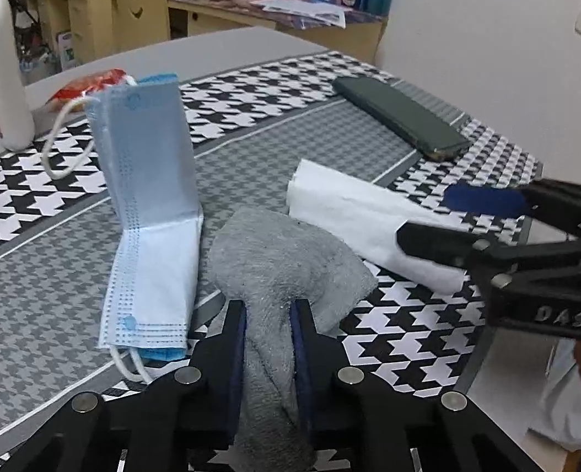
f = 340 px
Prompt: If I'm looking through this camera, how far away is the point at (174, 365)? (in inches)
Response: 5.4 inches

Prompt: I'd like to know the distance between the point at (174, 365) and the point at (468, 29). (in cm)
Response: 114.8 centimetres

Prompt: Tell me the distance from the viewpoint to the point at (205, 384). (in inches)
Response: 2.9 inches

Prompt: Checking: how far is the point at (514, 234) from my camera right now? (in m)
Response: 0.246 metres

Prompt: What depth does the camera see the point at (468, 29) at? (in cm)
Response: 81.0 centimetres

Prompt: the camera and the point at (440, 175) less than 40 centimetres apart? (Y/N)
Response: Y

